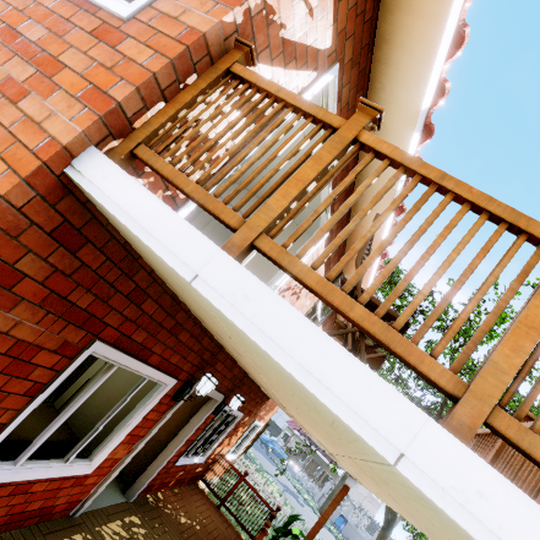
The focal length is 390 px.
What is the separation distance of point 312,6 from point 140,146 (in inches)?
65.9

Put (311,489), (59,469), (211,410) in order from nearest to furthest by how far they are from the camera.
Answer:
1. (59,469)
2. (211,410)
3. (311,489)

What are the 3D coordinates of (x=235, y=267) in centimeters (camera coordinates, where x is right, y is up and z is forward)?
(-15, 1, 164)

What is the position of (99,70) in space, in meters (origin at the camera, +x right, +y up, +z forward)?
(-0.95, 1.12, 2.13)

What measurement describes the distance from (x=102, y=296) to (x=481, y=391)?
96.8 inches

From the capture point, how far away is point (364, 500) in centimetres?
4591

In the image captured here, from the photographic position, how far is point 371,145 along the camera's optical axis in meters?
1.91

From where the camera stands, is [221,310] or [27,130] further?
[27,130]

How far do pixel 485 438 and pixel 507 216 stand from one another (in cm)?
304

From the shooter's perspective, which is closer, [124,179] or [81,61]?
[124,179]

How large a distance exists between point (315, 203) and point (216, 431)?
5.65 metres

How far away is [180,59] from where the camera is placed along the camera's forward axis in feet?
7.02

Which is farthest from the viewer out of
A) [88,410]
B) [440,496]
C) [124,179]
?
[88,410]

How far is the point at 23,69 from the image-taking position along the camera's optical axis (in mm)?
2211

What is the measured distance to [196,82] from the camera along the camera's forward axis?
2221 mm

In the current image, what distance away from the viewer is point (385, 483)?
2297 millimetres

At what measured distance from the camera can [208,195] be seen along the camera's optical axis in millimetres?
1894

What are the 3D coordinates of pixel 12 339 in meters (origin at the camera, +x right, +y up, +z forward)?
(-1.63, -0.44, 2.43)

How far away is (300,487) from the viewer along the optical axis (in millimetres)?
37390

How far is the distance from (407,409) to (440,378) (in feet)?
0.63

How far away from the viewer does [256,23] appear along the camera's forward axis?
2413 millimetres

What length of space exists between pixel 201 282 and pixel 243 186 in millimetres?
564
